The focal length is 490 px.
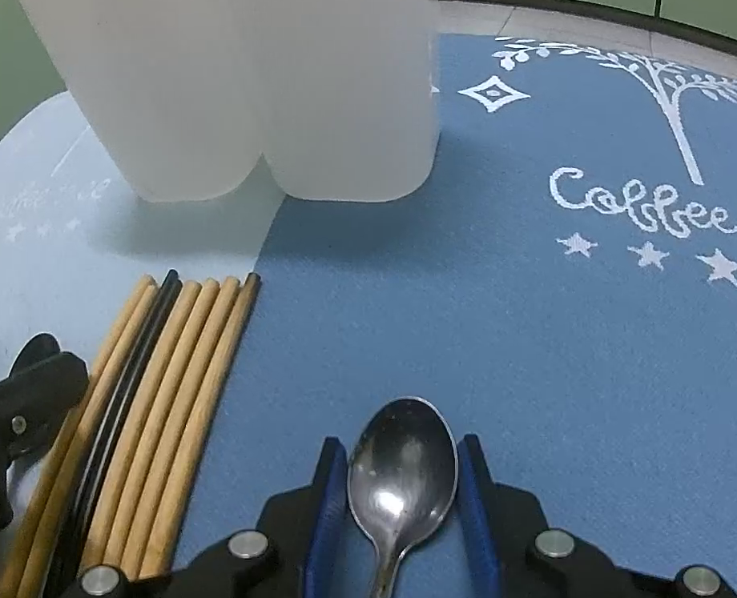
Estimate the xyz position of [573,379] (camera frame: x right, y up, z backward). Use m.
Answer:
(0.058, -0.022, -0.129)

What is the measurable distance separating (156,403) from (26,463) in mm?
65

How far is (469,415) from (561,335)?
3.8 centimetres

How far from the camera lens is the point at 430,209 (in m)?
0.177

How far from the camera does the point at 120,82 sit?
0.499 ft

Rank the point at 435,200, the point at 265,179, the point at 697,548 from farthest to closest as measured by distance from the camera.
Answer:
1. the point at 265,179
2. the point at 435,200
3. the point at 697,548

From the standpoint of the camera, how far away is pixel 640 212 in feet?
0.531

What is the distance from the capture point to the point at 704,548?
93 mm

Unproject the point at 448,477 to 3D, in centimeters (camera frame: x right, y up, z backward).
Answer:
(1.9, -4.4, -11.5)

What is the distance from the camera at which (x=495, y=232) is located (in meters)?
0.166

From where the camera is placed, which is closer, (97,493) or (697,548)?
(697,548)

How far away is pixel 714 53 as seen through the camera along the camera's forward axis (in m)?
1.224

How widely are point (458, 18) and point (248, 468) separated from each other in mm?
1714

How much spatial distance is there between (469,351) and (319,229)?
74 mm

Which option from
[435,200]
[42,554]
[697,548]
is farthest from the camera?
[435,200]

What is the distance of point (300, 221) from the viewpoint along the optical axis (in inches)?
7.26

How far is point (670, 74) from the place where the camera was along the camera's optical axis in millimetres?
218

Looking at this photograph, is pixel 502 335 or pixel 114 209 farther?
pixel 114 209

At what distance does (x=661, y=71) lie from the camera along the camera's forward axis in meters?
0.221

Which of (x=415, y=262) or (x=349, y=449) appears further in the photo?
(x=415, y=262)

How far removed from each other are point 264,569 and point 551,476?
78mm

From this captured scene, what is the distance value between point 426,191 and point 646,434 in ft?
0.381

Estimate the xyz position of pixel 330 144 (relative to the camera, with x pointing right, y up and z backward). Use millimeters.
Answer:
(-14, 54, -165)
